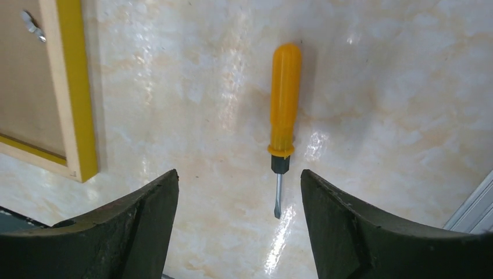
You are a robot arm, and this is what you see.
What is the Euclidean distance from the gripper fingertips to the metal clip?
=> Estimated at 8.4 inches.
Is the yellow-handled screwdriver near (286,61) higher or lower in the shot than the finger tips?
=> The yellow-handled screwdriver near (286,61) is higher in the shot.
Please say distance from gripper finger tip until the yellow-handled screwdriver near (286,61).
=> Close to 2.9 inches.
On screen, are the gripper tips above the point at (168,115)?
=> No.
